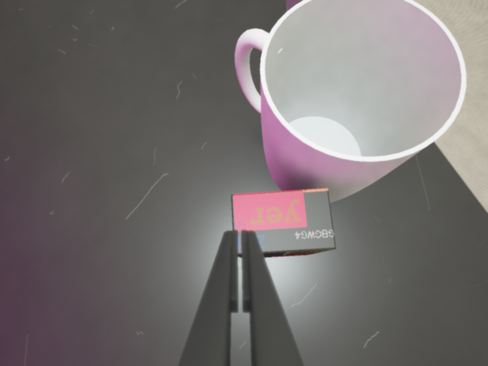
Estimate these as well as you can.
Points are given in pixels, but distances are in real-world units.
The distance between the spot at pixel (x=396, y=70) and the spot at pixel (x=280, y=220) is 4.7 inches.
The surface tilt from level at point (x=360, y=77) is 88 degrees.
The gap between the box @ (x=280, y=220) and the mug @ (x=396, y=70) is 0.2 inches.
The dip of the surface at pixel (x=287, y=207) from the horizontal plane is 0 degrees.
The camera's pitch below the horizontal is 74 degrees.
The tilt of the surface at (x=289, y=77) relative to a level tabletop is 88 degrees.
